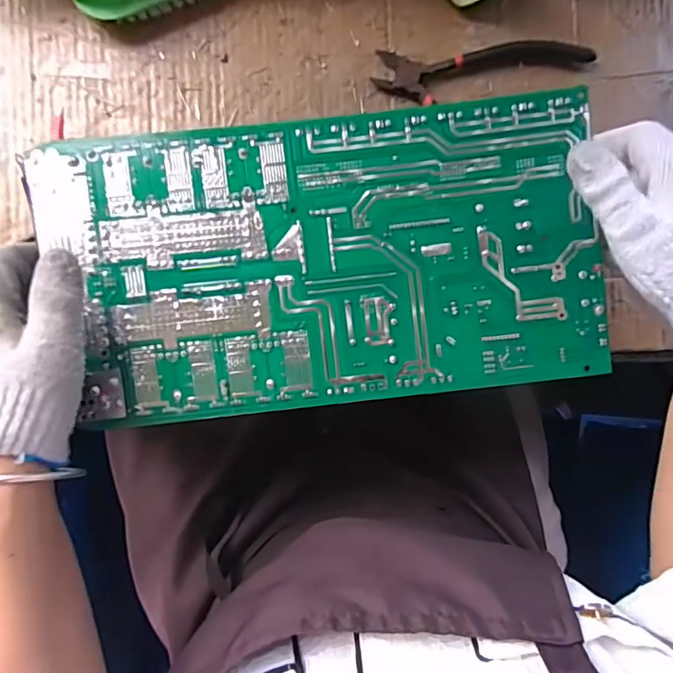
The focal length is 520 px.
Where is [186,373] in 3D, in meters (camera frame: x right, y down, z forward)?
(-0.099, 0.026, 0.343)

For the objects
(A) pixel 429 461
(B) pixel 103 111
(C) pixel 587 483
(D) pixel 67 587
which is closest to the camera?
(D) pixel 67 587

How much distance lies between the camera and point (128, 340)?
1.126 feet

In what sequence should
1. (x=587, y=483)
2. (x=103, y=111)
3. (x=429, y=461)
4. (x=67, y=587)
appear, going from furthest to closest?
(x=587, y=483)
(x=429, y=461)
(x=103, y=111)
(x=67, y=587)

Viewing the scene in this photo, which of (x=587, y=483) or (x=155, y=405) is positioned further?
(x=587, y=483)

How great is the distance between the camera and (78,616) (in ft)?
1.000

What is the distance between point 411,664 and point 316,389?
0.176 metres

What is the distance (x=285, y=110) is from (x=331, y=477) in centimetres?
34.0

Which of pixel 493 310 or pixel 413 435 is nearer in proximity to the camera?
pixel 493 310

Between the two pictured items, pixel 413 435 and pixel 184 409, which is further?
pixel 413 435

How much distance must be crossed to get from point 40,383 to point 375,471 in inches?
13.24

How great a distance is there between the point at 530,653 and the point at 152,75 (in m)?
0.441

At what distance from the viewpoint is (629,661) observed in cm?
21.2

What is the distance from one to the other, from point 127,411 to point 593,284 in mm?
318

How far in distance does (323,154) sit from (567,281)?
18.1cm

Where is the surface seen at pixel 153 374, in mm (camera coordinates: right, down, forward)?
(-120, 27, 342)

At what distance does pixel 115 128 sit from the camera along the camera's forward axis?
39.9 centimetres

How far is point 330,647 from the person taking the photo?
0.232 metres

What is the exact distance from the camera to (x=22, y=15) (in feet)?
1.324

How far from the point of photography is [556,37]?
41.8 cm

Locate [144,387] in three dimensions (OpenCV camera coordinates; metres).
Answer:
(-0.126, 0.035, 0.341)

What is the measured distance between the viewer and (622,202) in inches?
11.52

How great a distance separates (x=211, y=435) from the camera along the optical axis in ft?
1.754
